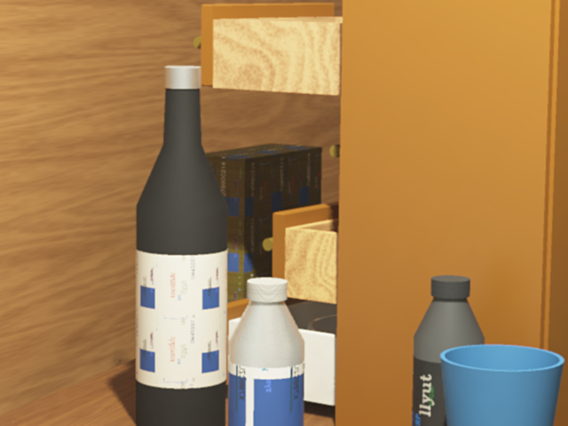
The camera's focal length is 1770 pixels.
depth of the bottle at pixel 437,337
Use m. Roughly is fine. 1.3 meters
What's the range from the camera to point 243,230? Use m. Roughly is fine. 1.7 meters
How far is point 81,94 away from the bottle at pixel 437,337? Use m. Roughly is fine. 0.5 meters
